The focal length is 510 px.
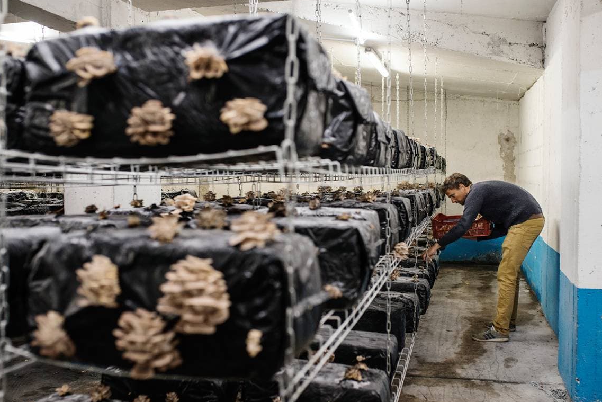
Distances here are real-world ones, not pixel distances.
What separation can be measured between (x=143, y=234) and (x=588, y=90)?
341 centimetres

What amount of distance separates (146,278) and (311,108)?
2.33 ft

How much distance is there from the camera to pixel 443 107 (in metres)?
11.1

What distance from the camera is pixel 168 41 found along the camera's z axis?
1519 mm

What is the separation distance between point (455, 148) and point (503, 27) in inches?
185

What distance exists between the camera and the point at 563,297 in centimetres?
426

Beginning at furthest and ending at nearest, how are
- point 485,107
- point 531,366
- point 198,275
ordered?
point 485,107, point 531,366, point 198,275

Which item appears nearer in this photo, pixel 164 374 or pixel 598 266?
pixel 164 374

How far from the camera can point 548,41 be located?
6249 millimetres

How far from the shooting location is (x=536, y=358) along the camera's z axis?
4.82 meters

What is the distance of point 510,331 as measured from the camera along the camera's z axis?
18.6 ft

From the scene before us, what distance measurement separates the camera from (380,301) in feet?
13.7

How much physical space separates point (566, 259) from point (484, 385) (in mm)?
1241

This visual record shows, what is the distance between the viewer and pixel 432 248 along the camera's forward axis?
16.5ft

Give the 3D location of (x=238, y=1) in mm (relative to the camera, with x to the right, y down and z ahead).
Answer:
(-627, -1995, 5139)

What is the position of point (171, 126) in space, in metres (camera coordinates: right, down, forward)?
(-0.39, -0.22, 1.55)

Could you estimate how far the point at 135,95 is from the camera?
1.56m

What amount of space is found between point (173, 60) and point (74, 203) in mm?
3726

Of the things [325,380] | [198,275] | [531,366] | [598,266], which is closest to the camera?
[198,275]

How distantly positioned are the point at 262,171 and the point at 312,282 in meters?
1.76

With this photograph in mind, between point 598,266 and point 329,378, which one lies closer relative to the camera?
point 329,378

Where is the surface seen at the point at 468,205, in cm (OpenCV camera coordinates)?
(174, 5, 530)
